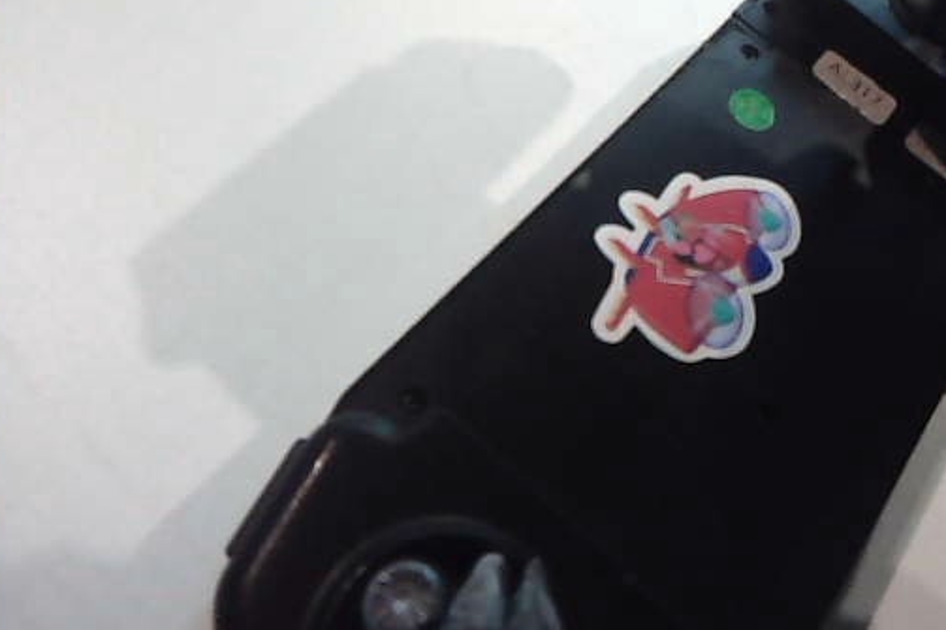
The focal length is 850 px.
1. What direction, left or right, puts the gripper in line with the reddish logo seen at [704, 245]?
right
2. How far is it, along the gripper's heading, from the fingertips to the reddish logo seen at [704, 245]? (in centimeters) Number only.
7.7
